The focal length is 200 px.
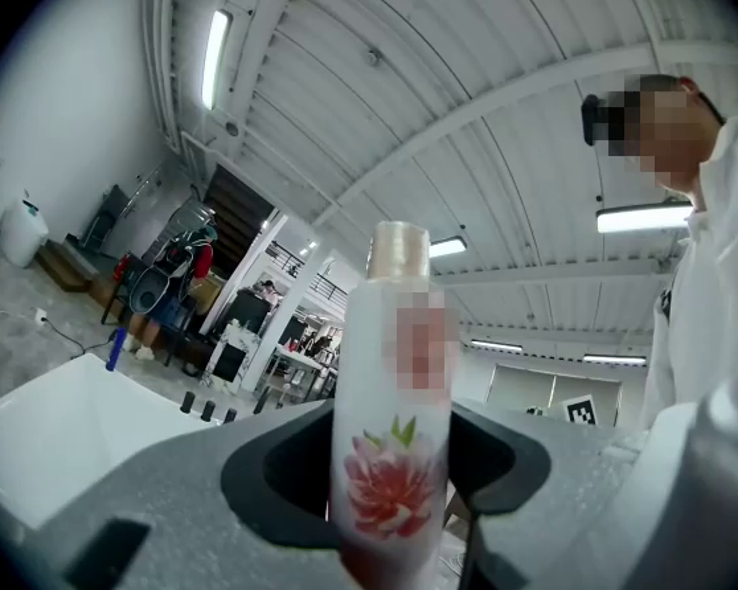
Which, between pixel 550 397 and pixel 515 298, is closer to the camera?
pixel 515 298

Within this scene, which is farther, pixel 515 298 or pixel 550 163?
pixel 515 298

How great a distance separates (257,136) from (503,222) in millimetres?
2890

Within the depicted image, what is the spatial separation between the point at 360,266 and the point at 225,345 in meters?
2.559

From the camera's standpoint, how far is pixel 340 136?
176.1cm

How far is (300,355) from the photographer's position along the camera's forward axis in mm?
3129

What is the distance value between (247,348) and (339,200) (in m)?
2.170

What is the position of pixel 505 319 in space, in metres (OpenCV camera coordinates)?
(2.679, 0.472, 3.370)

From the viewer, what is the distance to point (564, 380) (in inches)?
135.77

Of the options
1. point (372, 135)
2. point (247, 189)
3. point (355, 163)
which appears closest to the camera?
point (372, 135)

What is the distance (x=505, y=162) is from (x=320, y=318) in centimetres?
556.7

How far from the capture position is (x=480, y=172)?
1.443m

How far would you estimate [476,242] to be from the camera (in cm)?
217.2

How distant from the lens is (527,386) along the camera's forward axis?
4128 millimetres

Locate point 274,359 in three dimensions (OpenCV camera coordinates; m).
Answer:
(-1.545, 1.024, 3.026)

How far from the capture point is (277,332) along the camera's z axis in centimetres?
288.5

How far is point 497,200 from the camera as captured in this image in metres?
1.575

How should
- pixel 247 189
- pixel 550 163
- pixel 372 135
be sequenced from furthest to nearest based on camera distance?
pixel 247 189
pixel 372 135
pixel 550 163

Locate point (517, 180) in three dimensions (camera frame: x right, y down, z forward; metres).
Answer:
(1.244, -1.004, 1.306)

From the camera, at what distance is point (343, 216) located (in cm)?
299.8

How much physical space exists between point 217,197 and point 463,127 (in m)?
4.036

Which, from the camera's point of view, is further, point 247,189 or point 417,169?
point 247,189

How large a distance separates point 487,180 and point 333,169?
5.667ft
